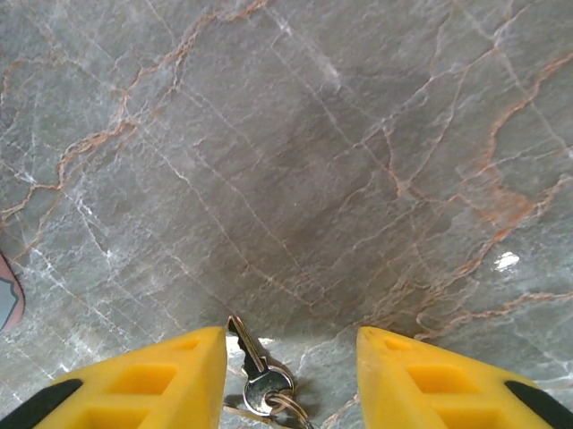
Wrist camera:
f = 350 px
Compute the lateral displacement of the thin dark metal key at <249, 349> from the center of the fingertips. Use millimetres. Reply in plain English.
The side-to-side move that centers the gripper on the thin dark metal key at <249, 349> is 12 mm to the left.
